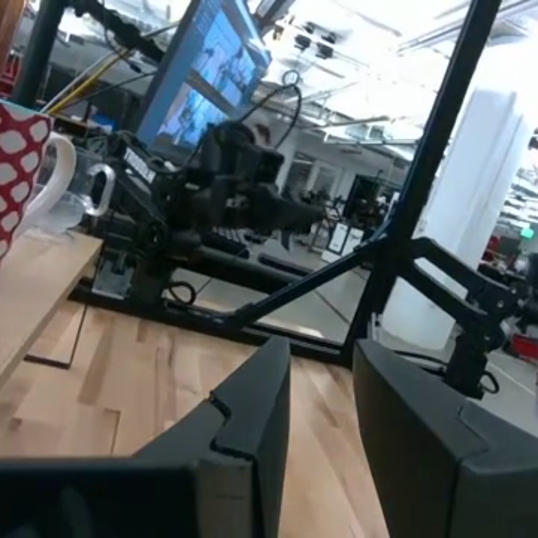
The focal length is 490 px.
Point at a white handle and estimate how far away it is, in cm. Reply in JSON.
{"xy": [41, 209], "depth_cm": 33.1}
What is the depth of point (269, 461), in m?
0.063
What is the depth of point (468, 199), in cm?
390.9
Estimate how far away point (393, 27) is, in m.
4.478
